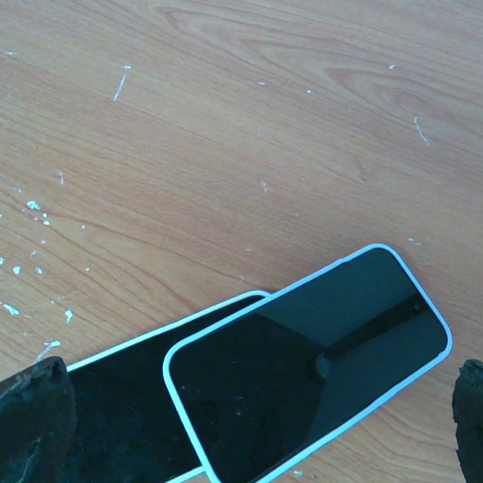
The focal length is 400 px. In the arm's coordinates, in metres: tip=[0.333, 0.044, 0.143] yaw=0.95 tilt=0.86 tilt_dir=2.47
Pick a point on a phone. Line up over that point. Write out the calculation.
Phone: pixel (278, 377)
Where the gripper would land: (250, 384)
Error right in the picture ~ 0.013 m
Error up in the picture ~ 0.003 m
Picture right, in the arm's axes = (cos(yaw), sin(yaw)) = (cos(0.95), sin(0.95)) = (0.582, 0.813)
Picture up, in the arm's axes = (-sin(yaw), cos(yaw)) = (-0.813, 0.582)
Move = error right * picture right + error up * picture up = 0.013 * (0.582, 0.813) + 0.003 * (-0.813, 0.582) = (0.005, 0.012) m
Goal = tip + move = (0.333, 0.044) + (0.005, 0.012) = (0.338, 0.056) m
Distance to move = sqrt(0.005**2 + 0.012**2) = 0.013 m
Lined up to begin with (within 0.02 m)? 0.013 < 0.02, so yes
